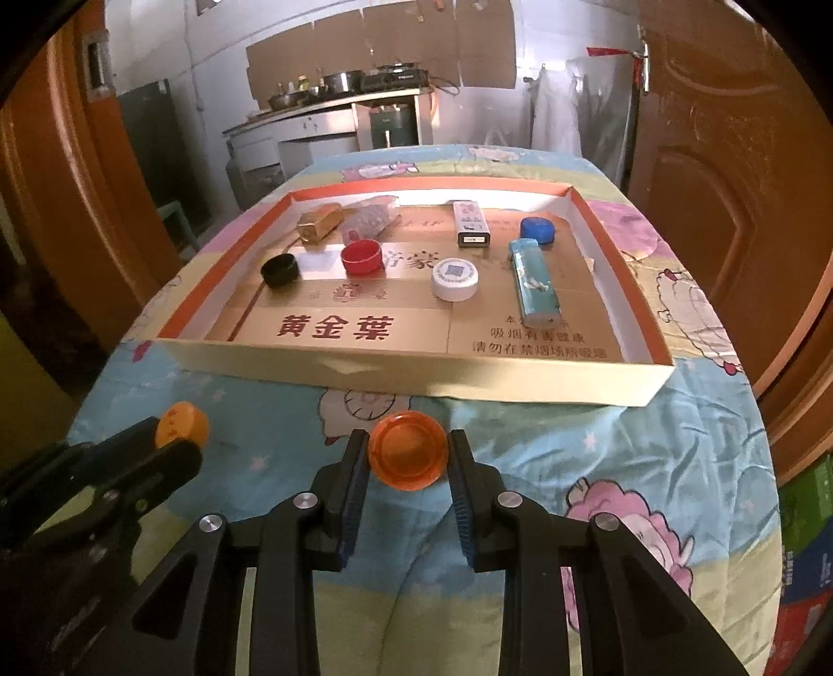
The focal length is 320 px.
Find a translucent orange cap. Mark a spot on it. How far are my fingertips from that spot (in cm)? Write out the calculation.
Where the fingertips would meet: at (413, 444), depth: about 12.9 cm
Translucent orange cap: at (407, 456), depth: about 11.5 cm
Ahead = object depth - fingertip depth = 11.5 - 12.9 = -1.4 cm
Right of the fingertips: about -0.2 cm
Down from the fingertips: about 0.1 cm
Total distance = sqrt(ahead^2 + right^2 + down^2) = sqrt((-1.4)^2 + (-0.2)^2 + 0.1^2) = 1.4 cm
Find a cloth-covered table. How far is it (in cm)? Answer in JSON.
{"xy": [625, 468], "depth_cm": 11.7}
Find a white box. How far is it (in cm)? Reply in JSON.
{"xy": [470, 222], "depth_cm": 23.7}
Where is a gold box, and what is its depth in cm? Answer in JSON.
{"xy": [318, 222], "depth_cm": 25.9}
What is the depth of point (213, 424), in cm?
15.7
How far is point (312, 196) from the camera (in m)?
0.306
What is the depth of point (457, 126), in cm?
159.7
